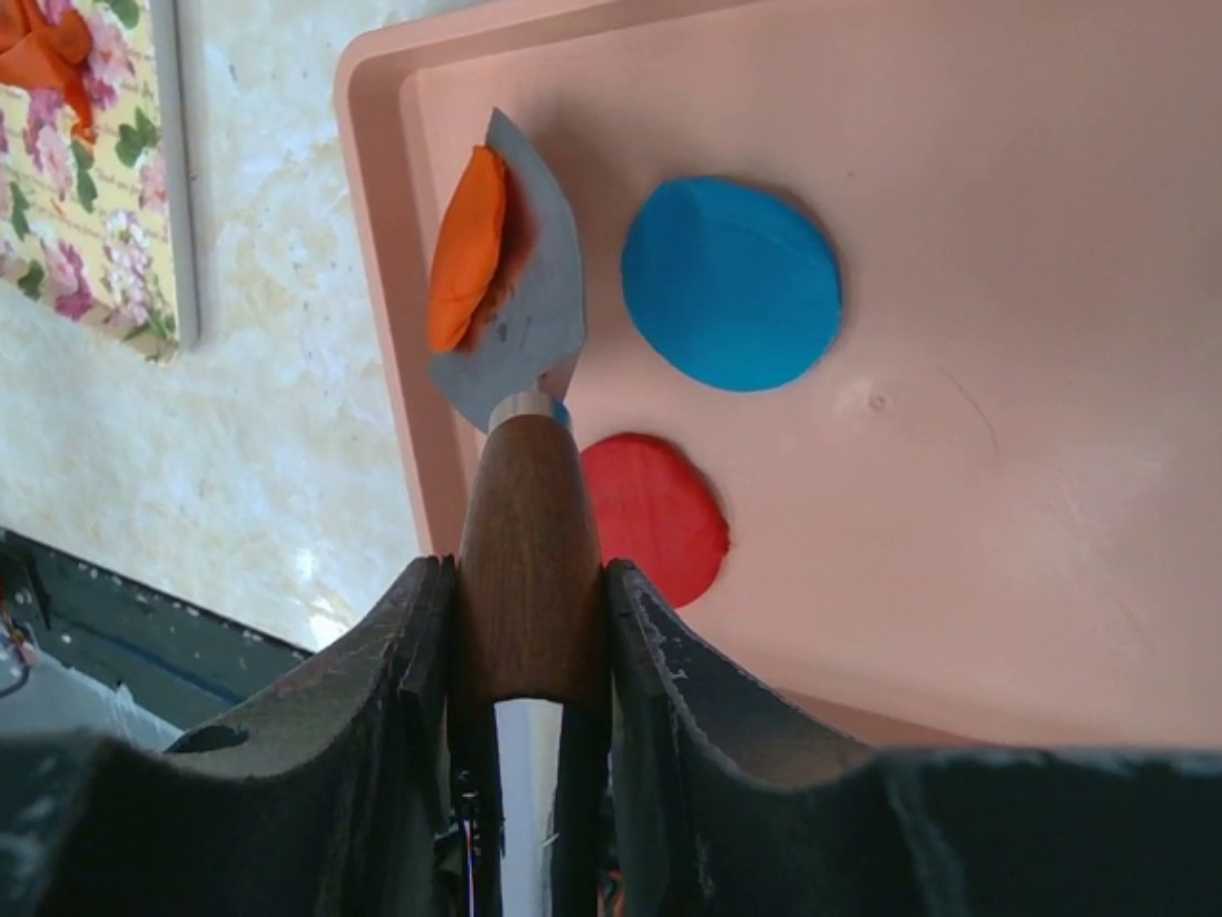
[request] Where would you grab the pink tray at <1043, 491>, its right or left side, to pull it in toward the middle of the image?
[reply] left
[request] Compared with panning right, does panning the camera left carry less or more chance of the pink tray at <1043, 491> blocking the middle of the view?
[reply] less
